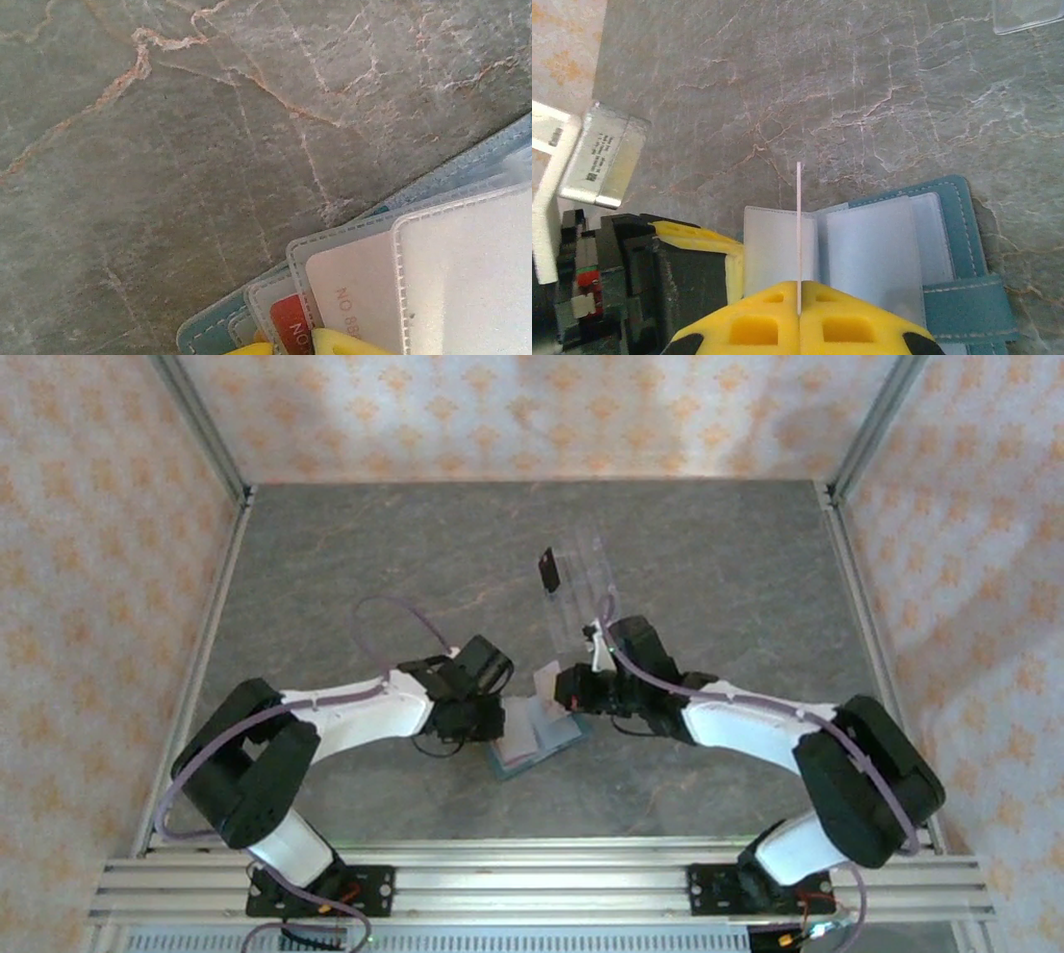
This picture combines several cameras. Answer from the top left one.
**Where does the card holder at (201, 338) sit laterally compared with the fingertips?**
2.1 centimetres left

